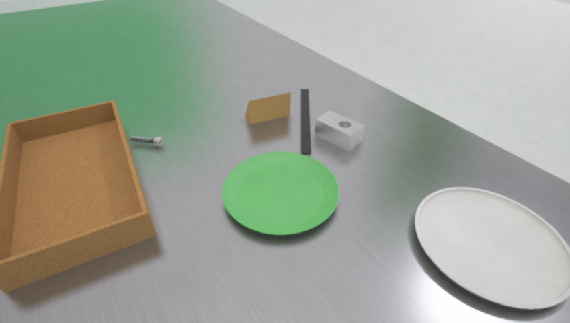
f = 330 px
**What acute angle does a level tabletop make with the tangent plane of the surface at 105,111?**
about 90 deg

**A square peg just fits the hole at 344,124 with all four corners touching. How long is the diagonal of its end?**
about 0.7 in

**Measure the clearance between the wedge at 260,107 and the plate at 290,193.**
about 3.9 in

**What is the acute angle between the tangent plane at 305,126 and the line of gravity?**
about 90 deg

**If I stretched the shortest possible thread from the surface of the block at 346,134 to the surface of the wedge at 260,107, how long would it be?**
about 2.8 in

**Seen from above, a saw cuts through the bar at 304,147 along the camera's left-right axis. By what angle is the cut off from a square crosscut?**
about 2 deg

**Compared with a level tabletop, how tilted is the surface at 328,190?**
about 21 deg

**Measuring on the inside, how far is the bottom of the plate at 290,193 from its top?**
about 0.3 in

